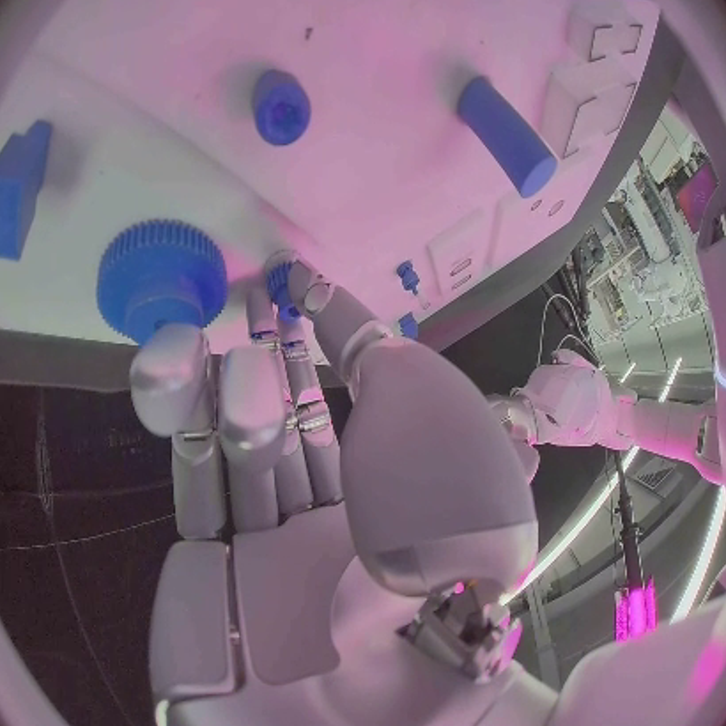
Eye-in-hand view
In three-dimensional space, how far apart are the spot at pixel (383, 105) and the toothed blue gear at (162, 280)?

9.3 cm

What's the range from the camera to the toothed blue gear at (162, 280)?

6.9 cm

What is the distance between the camera and the spot at pixel (225, 139)?

4.9 cm

The spot at pixel (549, 215) — depth?

19.6 cm

How far does the spot at pixel (425, 270) lie from the point of view of this shot?

20.8 cm

